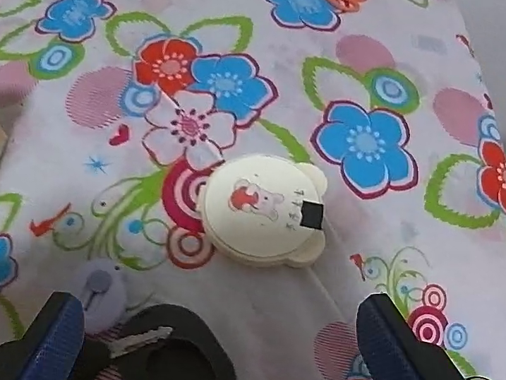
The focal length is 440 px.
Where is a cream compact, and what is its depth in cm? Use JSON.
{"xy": [264, 211], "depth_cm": 25.5}
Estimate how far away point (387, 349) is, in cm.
9.1
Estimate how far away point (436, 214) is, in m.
0.266
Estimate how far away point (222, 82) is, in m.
0.324
